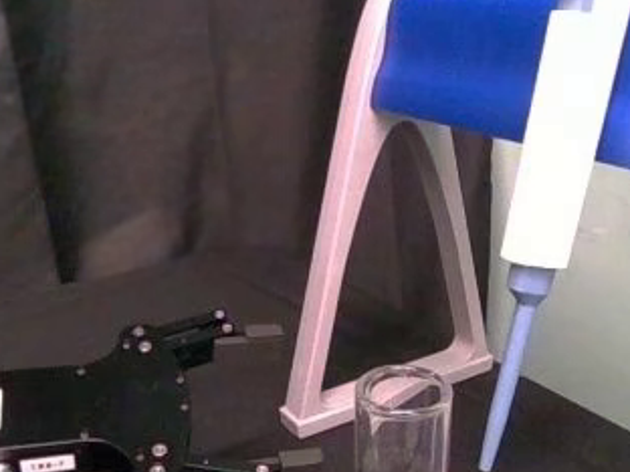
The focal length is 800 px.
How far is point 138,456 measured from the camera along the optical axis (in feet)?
1.048

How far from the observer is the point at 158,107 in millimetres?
777

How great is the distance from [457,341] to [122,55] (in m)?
0.406

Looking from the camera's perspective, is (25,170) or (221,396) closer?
(221,396)

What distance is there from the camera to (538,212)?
323 millimetres

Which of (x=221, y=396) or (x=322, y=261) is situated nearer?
(x=322, y=261)

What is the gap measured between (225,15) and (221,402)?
0.400 meters

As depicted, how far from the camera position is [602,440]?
1.647 feet

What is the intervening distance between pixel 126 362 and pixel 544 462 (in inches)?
10.78

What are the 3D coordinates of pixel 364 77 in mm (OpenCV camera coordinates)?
(29, -92, 469)

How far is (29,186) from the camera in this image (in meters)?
0.738

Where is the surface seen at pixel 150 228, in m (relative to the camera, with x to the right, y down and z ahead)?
(-0.166, -0.006, 0.809)

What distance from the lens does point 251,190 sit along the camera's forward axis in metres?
0.848

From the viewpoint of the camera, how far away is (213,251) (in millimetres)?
834

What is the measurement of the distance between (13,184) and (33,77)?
0.098 metres

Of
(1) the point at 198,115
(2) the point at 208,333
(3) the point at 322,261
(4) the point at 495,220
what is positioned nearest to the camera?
(2) the point at 208,333

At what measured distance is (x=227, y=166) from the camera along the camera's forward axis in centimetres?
82.9

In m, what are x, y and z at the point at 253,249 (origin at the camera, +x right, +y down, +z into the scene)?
(-0.064, 0.014, 0.838)

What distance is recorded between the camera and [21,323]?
68.3cm

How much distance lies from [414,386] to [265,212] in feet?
2.379

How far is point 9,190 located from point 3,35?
0.137 meters

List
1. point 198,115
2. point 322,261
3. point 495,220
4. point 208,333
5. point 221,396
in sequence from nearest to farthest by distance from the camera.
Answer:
point 208,333 < point 322,261 < point 221,396 < point 198,115 < point 495,220
